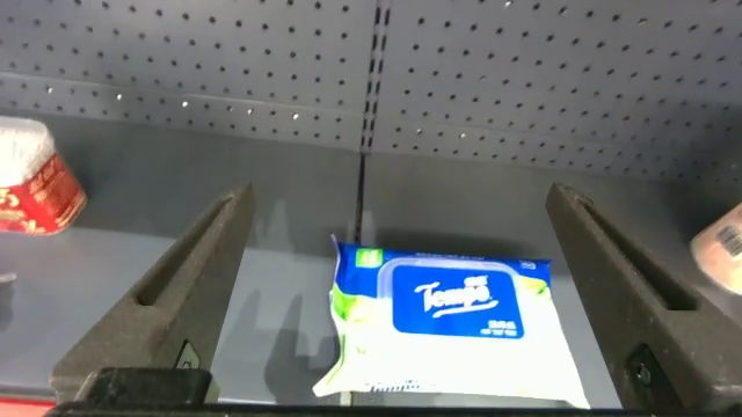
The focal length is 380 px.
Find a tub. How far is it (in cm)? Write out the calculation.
Pixel: (36, 174)
Edges: (43, 124), (43, 234)
Apparent size = 234 - 124 = 110 px
Actual size ~ 9.6 cm
Distance from the camera = focal length * actual size / apparent size = 380 * 9.6 / 110 = 33.2 cm
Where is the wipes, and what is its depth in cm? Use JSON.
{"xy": [445, 313], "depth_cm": 28.0}
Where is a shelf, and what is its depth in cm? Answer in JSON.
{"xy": [140, 174], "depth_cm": 40.2}
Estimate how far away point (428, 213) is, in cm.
41.4
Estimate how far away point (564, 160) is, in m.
0.473
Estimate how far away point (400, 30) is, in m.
0.363
